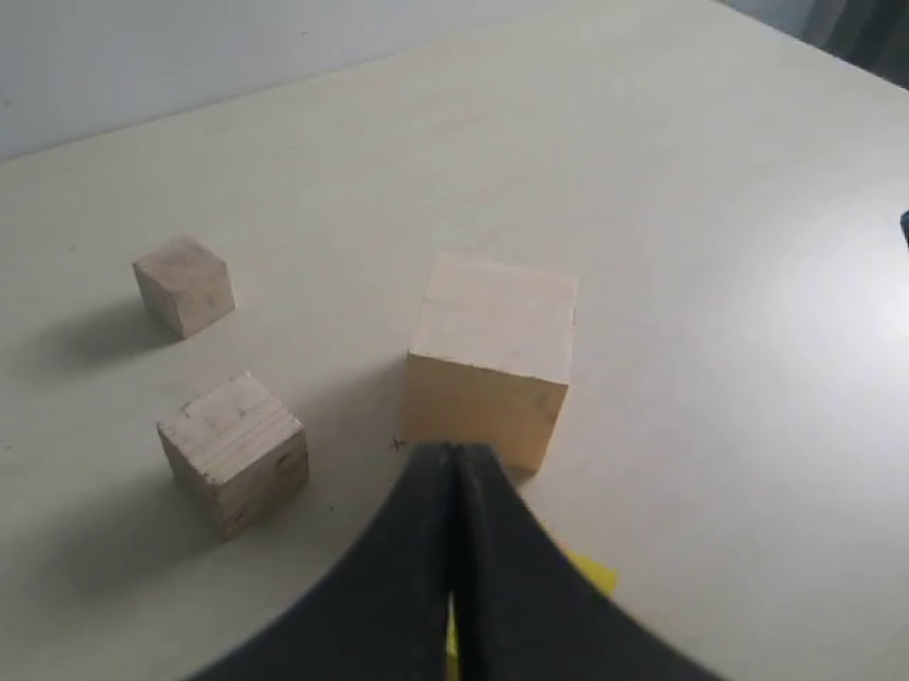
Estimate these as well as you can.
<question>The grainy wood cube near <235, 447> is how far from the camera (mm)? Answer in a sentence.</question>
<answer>The grainy wood cube near <235, 447> has a depth from the camera of 330 millimetres.</answer>
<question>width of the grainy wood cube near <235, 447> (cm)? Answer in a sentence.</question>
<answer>The width across the grainy wood cube near <235, 447> works out to 6.4 centimetres.</answer>
